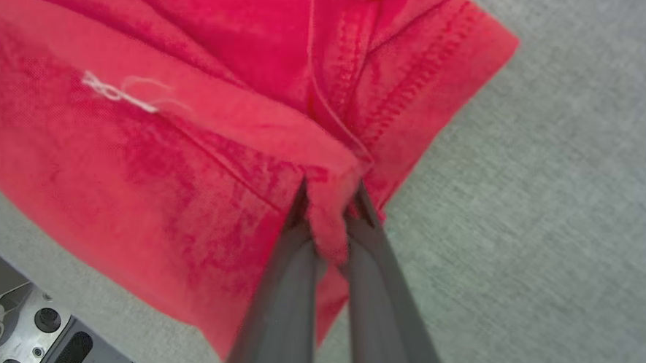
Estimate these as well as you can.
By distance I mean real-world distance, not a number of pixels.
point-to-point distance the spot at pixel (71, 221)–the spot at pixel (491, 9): 6.0 inches
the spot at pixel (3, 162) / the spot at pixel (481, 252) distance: 6.4 inches
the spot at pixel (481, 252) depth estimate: 4.6 inches
